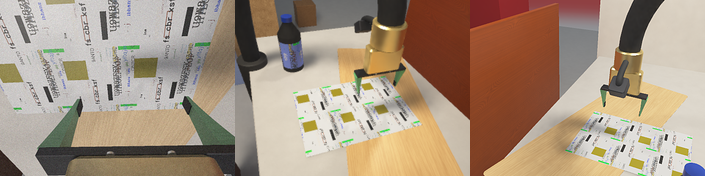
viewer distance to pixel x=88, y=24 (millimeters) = 170
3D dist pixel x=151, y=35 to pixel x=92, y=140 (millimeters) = 226
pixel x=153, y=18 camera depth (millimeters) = 166
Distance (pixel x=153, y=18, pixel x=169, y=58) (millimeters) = 56
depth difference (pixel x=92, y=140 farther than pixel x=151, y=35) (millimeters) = 117
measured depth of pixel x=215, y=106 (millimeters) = 242
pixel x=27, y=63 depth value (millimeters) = 198
